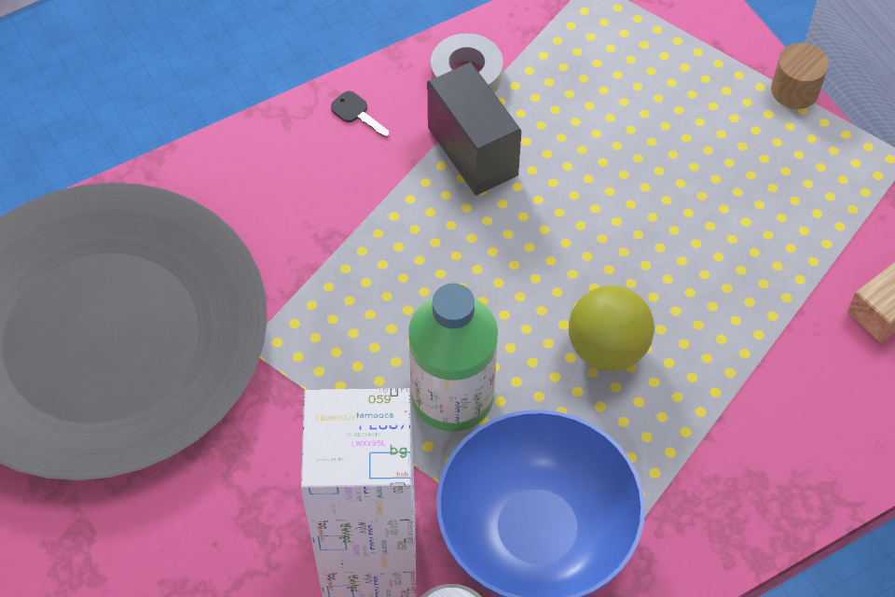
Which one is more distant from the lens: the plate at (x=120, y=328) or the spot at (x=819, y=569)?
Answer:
The spot at (x=819, y=569)
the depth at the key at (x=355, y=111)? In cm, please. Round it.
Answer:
Around 136cm
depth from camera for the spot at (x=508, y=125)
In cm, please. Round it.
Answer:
Around 128cm
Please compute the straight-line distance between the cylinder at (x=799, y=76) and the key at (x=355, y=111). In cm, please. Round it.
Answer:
Around 38cm
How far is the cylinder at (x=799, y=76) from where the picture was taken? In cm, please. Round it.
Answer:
Around 134cm
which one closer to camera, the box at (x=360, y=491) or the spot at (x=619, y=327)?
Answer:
The box at (x=360, y=491)
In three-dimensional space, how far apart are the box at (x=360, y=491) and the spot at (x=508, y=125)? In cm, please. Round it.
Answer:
Around 42cm
